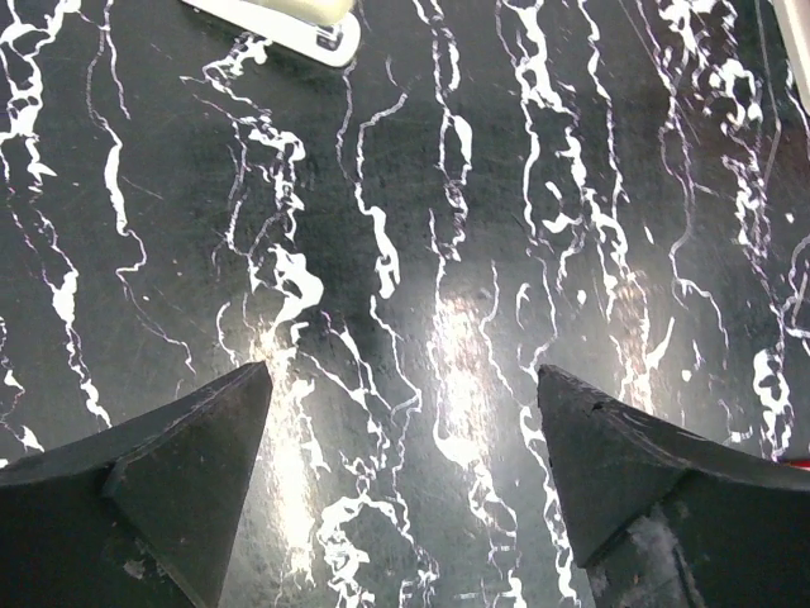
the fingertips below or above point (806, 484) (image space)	above
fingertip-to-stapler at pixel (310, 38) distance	217 millimeters
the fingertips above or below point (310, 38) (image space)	below
